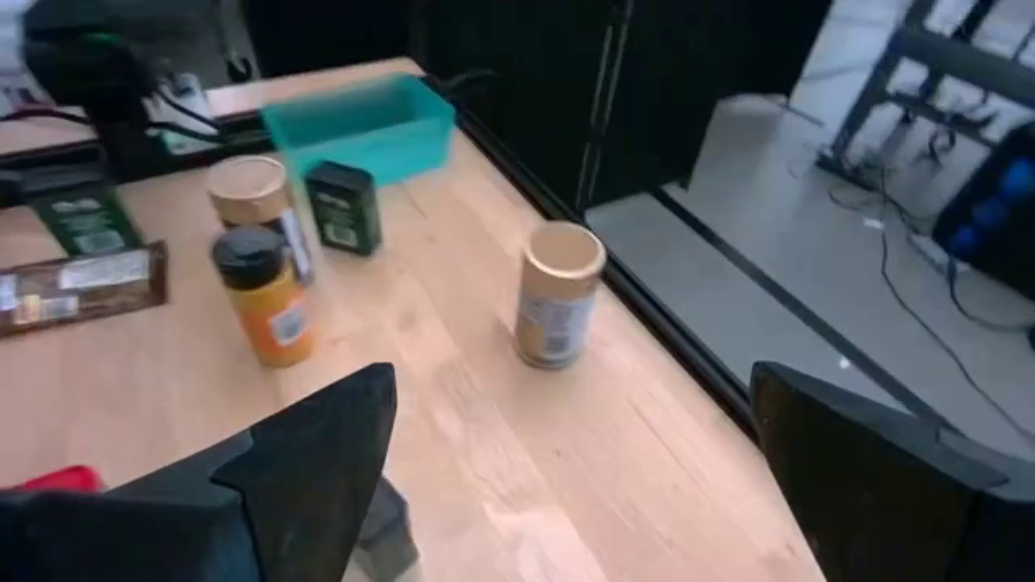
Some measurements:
(1) Find which of the teal bin and the black lid near (249, 244) lies farther from the camera. Use a full sentence.
Solution: In terms of distance to the camera, between the teal bin and the black lid near (249, 244) the larger belongs to the teal bin.
(2) How far is the black lid near (249, 244) located from the round tan container near (249, 191)? Use a full sentence.
Solution: The Euclidean distance from the black lid near (249, 244) to the round tan container near (249, 191) measures 2.8 inches.
(3) Let me know the length of the round tan cylinder near (566, 256). Use a full sentence.
Solution: Measured along its longest side, the round tan cylinder near (566, 256) is about 4.8 inches.
(4) How wide should I open the fingers to get around the round tan cylinder near (566, 256)? Use a full sentence.
Solution: The breadth of the round tan cylinder near (566, 256) is about 2.2 inches.
(5) How far is the round tan cylinder near (566, 256) from where the picture was taken? Use a full sentence.
Solution: From the viewpoint of this photo, the round tan cylinder near (566, 256) is 14.7 inches away.
